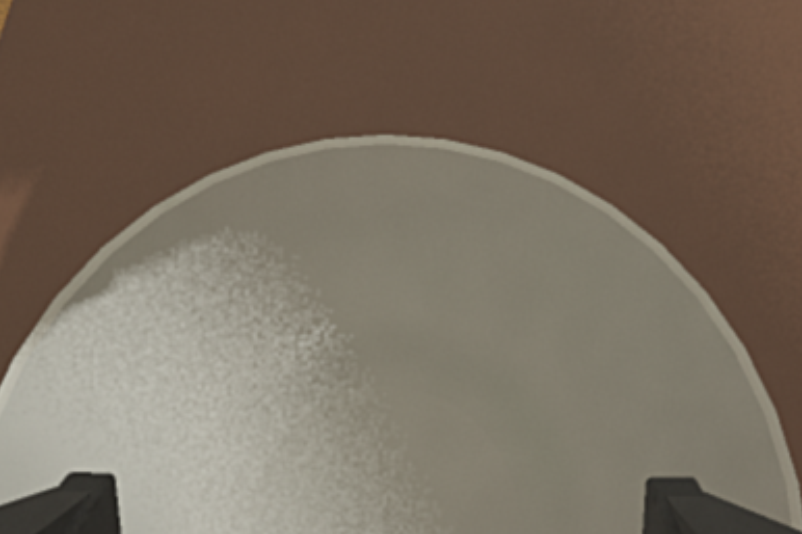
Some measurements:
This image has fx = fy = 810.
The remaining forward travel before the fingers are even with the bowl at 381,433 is 112mm.
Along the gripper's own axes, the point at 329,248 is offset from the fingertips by 24mm to the left, 10mm up and 123mm forward.
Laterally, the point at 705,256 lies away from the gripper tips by 105mm to the right.
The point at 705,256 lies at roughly 290mm from the camera.
